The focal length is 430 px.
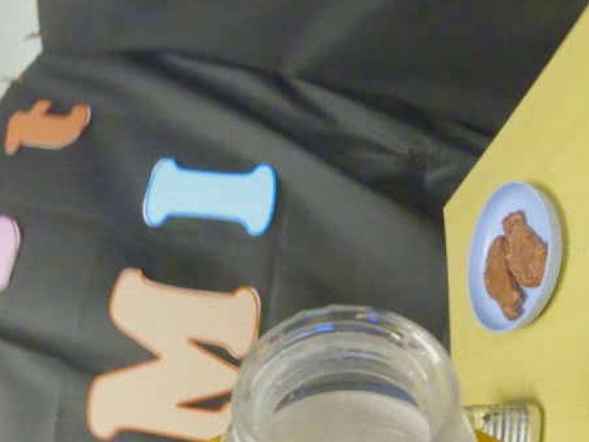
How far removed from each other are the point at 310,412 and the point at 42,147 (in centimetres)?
119.6

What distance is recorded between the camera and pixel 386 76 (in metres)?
1.078

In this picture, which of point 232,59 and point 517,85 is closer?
point 517,85

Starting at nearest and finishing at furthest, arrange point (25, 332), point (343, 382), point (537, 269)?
point (343, 382)
point (537, 269)
point (25, 332)

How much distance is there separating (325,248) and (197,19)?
0.882 meters

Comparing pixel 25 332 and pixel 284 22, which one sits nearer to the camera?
pixel 25 332

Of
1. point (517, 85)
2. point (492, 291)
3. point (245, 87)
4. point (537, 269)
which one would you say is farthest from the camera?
point (245, 87)

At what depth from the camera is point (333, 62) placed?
1091mm

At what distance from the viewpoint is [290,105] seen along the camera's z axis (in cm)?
110.3

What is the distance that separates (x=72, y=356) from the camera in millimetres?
689

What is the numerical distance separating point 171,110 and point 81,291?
1.925ft

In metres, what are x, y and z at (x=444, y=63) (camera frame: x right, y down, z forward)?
(0.364, -0.473, 0.991)

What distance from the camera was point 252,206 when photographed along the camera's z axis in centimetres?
88.6

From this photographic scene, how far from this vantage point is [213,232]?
2.797 feet

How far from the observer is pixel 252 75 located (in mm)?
1163

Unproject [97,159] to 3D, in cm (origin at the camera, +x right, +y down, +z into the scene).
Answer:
(-49.2, -18.3, 98.5)

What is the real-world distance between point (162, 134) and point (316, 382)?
3.437ft

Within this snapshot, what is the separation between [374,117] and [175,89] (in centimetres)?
55.2

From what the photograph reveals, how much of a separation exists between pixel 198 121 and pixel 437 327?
78.8cm

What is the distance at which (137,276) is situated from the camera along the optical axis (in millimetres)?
789

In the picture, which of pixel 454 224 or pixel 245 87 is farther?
pixel 245 87

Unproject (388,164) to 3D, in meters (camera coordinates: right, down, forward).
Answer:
(0.220, -0.156, 0.997)

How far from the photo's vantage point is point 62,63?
128.4cm
